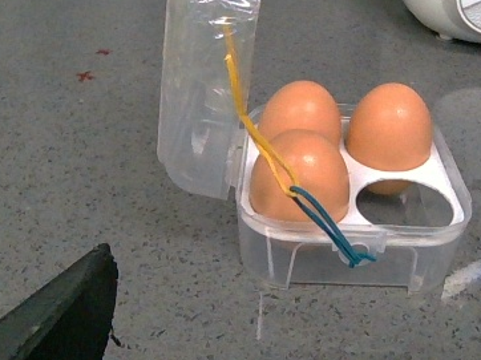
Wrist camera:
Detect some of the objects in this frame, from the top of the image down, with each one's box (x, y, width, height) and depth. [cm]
- brown egg: [259, 81, 82, 65]; 25.1 cm
- brown egg: [345, 82, 87, 113]; 24.7 cm
- clear plastic egg container: [234, 126, 238, 168]; 21.0 cm
- brown egg: [250, 130, 99, 92]; 21.3 cm

